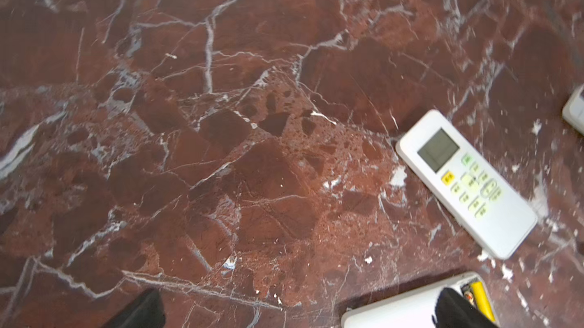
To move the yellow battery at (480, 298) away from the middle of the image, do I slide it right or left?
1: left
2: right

2

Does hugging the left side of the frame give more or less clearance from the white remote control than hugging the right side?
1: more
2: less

1

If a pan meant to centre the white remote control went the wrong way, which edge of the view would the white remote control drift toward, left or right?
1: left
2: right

2

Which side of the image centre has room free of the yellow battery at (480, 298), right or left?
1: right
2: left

2

